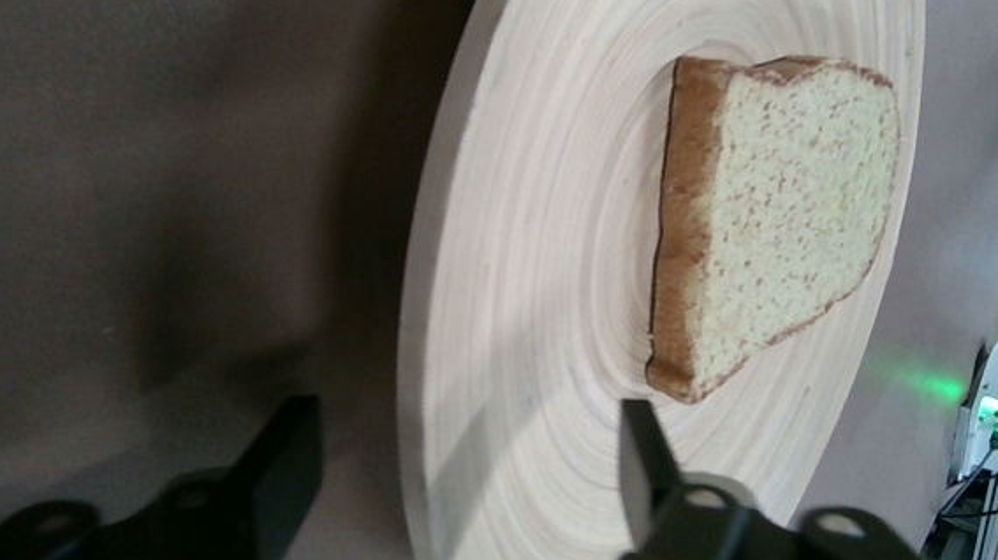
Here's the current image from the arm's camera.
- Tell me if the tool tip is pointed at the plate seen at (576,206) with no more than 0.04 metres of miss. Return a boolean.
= false
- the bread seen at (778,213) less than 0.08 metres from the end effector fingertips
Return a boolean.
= false
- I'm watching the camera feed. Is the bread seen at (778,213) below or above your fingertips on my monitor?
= above
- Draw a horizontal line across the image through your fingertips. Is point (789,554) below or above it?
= below
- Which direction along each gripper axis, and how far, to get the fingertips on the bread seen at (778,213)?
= right: 0.110 metres; up: 0.047 metres; forward: 0.093 metres
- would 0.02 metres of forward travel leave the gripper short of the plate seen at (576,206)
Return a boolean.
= true
